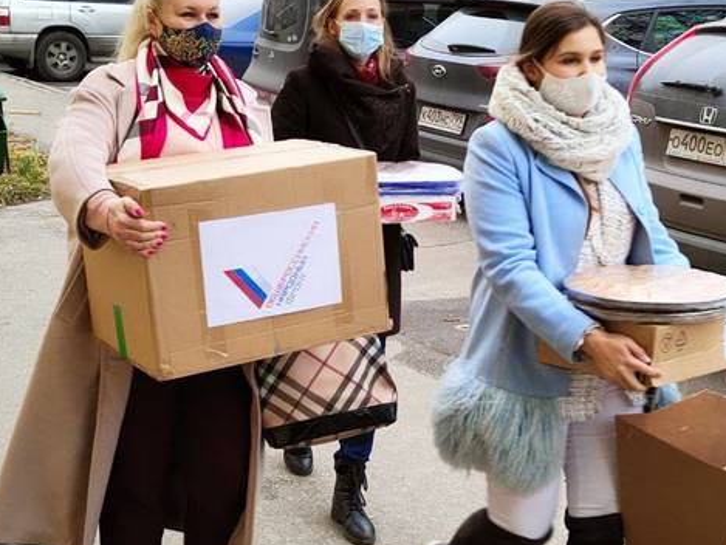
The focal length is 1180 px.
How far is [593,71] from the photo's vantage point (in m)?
2.77

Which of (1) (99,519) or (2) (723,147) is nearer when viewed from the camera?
(1) (99,519)

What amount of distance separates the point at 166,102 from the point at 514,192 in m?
0.88

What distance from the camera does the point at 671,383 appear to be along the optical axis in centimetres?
256

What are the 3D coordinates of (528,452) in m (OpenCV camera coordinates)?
(0.38, 0.42, 2.76)

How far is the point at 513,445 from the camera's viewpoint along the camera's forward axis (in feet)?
9.06

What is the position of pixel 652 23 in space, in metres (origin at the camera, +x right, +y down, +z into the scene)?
(2.10, -1.80, 8.49)

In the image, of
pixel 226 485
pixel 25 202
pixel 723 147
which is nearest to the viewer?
pixel 226 485

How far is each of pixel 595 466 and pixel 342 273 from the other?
745mm

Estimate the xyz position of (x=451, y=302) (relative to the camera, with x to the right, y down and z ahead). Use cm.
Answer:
(50, 17, 676)

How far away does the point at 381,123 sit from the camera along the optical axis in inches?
156

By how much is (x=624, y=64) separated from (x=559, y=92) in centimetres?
570

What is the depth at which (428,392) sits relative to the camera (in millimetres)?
5291

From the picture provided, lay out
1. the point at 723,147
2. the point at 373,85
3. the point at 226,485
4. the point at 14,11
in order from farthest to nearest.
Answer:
1. the point at 14,11
2. the point at 723,147
3. the point at 373,85
4. the point at 226,485

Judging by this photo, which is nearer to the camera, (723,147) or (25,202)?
(723,147)

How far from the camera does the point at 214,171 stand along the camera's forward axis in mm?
2593

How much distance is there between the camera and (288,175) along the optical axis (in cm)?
262

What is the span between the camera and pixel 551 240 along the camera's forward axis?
2722mm

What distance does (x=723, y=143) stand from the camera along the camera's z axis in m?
5.67

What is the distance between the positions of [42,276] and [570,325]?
4954 mm

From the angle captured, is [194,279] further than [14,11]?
No

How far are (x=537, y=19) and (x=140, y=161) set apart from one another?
3.29ft

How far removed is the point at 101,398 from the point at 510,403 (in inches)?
38.2
